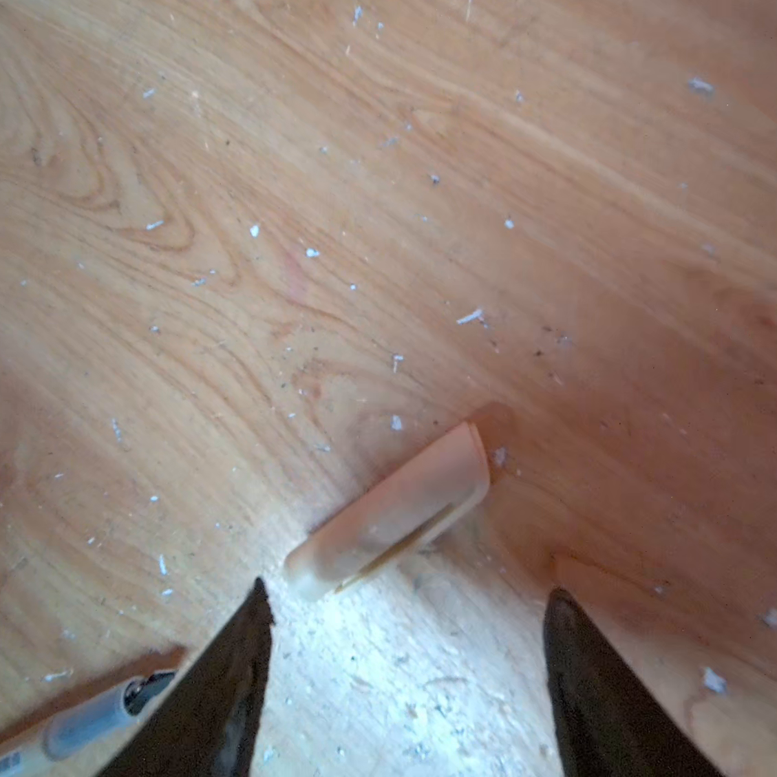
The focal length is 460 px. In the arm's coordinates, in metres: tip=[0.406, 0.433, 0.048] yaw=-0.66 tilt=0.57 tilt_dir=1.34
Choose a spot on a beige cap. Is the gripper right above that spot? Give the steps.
Beige cap: at (391, 509)
Going straight down, the gripper lands at: (428, 566)
Gap right in the image ~ -0.008 m
Gap up in the image ~ 0.015 m
Image right, in the arm's axes = (cos(yaw), sin(yaw)) = (cos(-0.66), sin(-0.66)) = (0.790, -0.613)
Image up, in the arm's axes = (-sin(yaw), cos(yaw)) = (0.613, 0.790)
Move = gap right * image right + gap up * image up = -0.008 * (0.790, -0.613) + 0.015 * (0.613, 0.790) = (0.003, 0.017) m
Goal = tip + move = (0.406, 0.433) + (0.003, 0.017) = (0.409, 0.450) m
Length of the move = sqrt(0.003**2 + 0.017**2) = 0.017 m
Lined up (within 0.02 m)? 0.017 < 0.02, so yes
